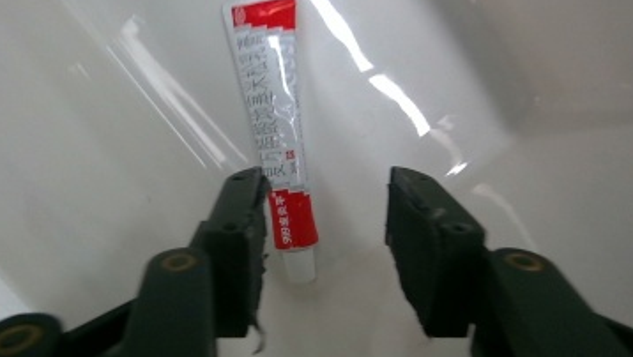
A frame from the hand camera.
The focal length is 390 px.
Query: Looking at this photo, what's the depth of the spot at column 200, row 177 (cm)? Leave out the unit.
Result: 19.0
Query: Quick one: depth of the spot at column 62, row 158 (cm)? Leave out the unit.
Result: 18.5
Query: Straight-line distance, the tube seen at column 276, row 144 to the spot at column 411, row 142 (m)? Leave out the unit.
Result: 0.065
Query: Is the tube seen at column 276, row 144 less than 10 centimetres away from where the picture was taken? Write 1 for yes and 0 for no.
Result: 0
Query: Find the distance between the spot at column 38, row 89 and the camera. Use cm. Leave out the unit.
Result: 18.0
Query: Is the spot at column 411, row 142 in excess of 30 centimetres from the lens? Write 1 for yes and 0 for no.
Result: 0
